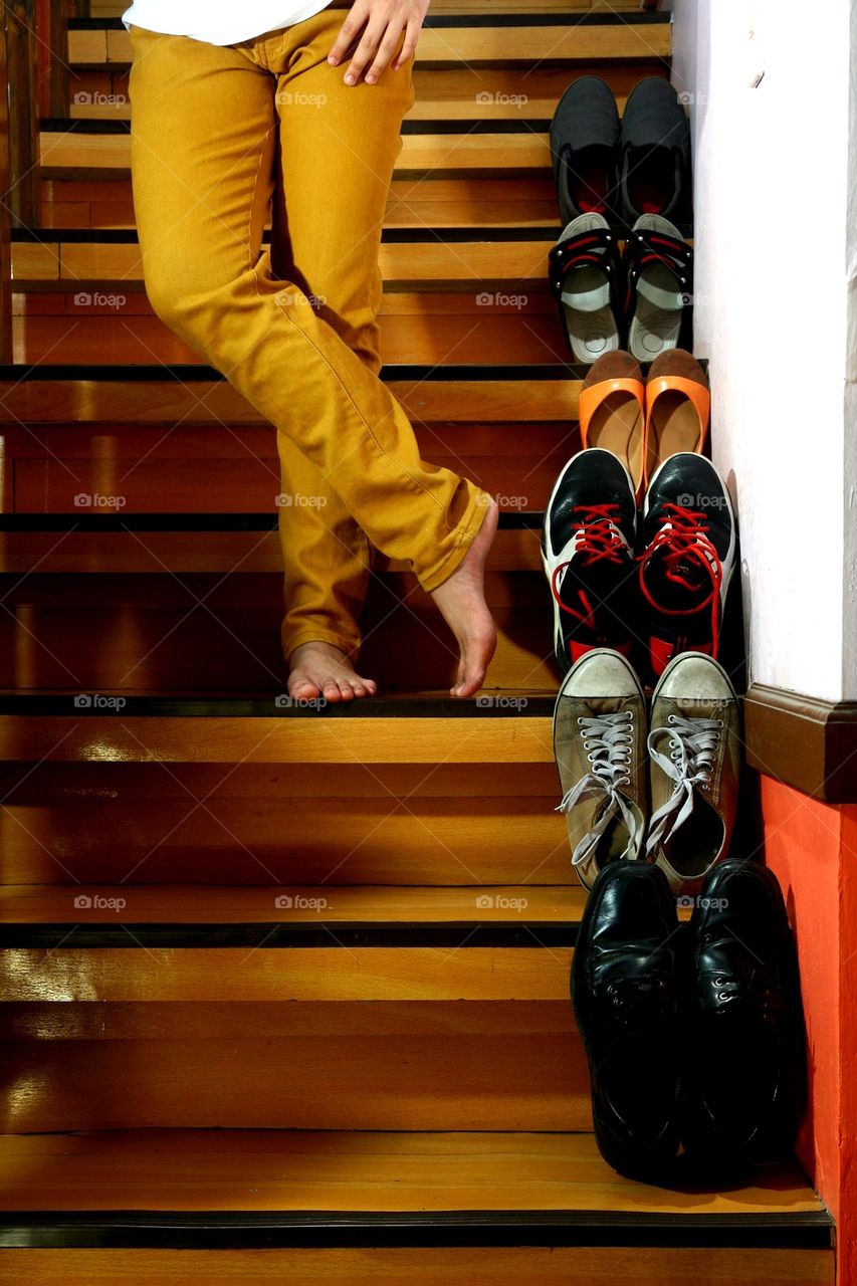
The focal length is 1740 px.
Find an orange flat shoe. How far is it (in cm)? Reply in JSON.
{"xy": [615, 410], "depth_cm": 185.0}
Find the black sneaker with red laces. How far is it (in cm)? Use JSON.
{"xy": [591, 555], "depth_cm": 163.6}
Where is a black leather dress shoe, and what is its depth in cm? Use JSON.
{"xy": [631, 1018], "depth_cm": 137.5}
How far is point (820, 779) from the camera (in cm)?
132.1
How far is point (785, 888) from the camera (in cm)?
145.9
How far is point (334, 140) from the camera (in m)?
1.649
